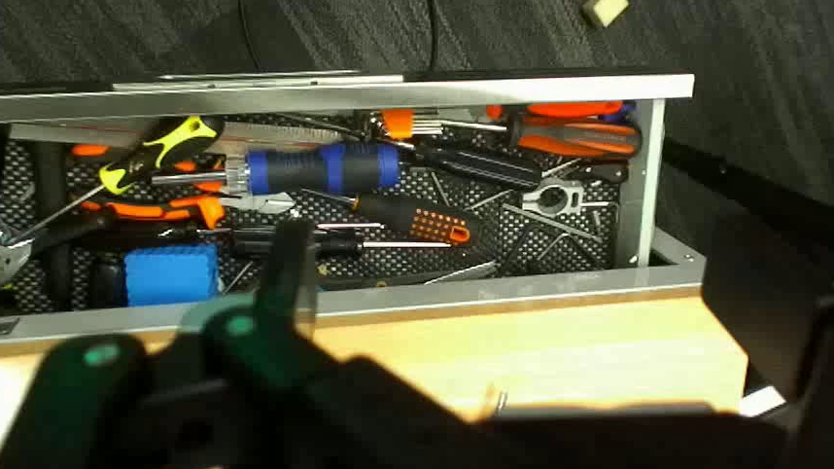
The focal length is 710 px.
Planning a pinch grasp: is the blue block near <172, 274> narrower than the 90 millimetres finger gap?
yes

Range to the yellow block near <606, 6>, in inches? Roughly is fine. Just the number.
62

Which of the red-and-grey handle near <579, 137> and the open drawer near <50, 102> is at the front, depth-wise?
open drawer

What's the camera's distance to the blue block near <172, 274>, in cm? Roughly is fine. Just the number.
57

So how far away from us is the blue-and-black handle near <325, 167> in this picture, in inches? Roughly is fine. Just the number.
23

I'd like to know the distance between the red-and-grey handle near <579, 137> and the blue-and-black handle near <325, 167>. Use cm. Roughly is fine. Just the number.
21

